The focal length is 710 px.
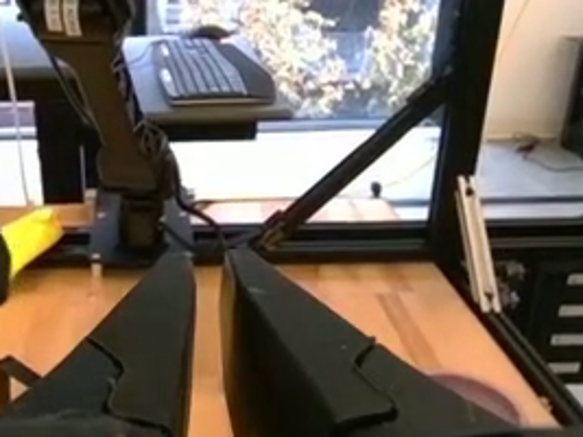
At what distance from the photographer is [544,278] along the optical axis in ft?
3.100

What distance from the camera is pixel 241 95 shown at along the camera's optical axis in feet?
4.028

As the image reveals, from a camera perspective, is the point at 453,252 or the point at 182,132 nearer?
the point at 453,252

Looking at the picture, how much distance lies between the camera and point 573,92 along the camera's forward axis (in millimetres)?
3886

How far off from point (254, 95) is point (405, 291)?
0.518 m

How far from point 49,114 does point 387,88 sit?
282.0 cm

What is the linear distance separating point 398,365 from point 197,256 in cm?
78.3

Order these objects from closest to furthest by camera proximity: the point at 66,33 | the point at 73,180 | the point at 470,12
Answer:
the point at 66,33 → the point at 470,12 → the point at 73,180

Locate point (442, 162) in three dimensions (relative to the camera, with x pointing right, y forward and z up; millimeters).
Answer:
(168, 869, 66)

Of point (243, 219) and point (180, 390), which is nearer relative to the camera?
point (180, 390)

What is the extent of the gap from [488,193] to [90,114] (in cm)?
292.4

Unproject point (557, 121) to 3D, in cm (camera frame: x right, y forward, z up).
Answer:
(132.3, 393.0, 50.9)

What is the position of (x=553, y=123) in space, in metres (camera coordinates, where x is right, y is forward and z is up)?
(1.302, 3.929, 0.498)

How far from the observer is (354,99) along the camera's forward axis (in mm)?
3707

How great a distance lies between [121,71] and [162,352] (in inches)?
22.70

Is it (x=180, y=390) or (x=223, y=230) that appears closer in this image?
(x=180, y=390)

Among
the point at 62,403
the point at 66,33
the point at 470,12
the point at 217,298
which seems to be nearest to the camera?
the point at 62,403

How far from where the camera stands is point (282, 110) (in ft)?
3.999

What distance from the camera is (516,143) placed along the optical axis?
397.2cm

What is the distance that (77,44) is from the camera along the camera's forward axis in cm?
56.0

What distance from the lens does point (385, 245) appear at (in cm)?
92.2

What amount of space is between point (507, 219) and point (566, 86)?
314.7 cm

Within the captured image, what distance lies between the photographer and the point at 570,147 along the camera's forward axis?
12.986 ft
